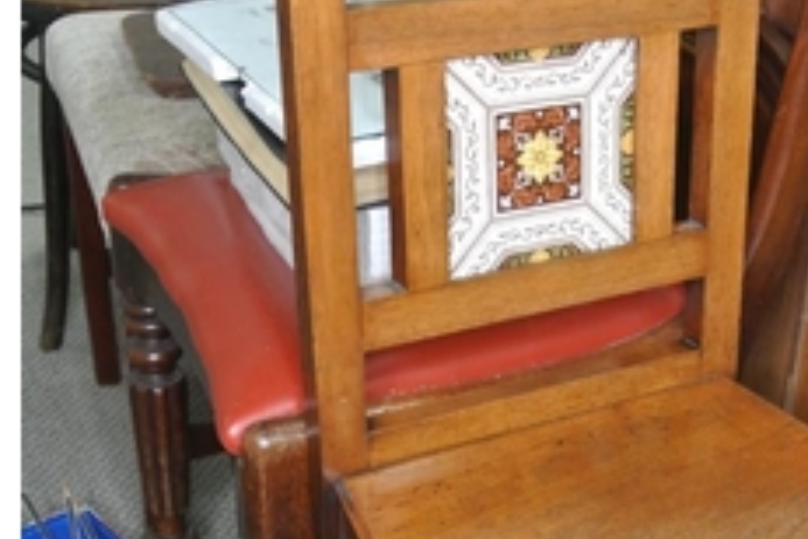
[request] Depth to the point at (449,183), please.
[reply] I'd say 4.4 ft.
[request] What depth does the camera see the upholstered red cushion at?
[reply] Around 4.8 ft.
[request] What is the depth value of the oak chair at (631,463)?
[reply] 4.6 ft or so.
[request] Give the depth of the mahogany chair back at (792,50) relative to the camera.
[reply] The camera is 4.7 ft from the mahogany chair back at (792,50).
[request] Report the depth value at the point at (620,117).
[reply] 4.5 ft from the camera.
